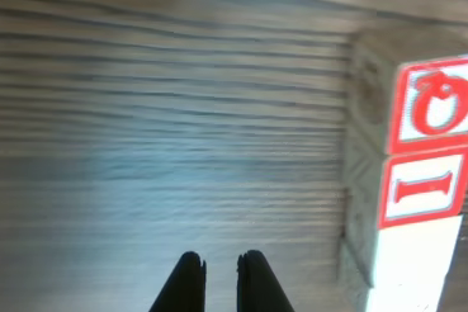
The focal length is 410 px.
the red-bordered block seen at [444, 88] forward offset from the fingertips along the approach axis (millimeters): 39
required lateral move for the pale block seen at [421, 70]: right
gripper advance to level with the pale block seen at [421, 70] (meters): 0.04
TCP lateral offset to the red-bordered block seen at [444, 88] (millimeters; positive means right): +65
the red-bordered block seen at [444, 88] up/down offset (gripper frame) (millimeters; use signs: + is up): +31
